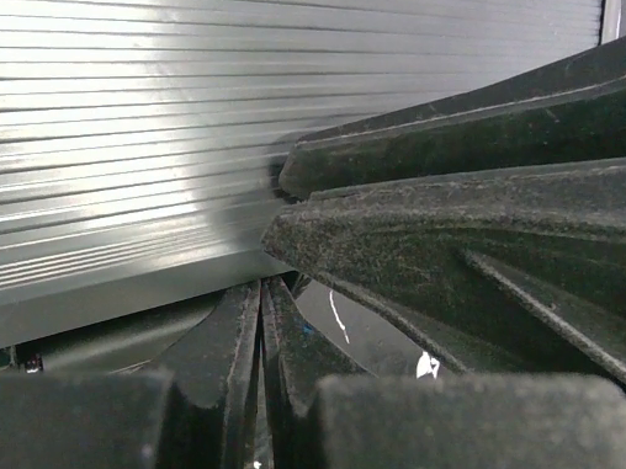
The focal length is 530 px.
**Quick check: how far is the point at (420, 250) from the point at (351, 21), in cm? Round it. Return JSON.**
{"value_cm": 6}

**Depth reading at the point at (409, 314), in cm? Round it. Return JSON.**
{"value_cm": 10}

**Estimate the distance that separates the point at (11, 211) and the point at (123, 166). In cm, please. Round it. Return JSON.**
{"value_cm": 2}

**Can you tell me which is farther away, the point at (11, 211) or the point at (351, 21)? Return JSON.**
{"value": "point at (351, 21)"}

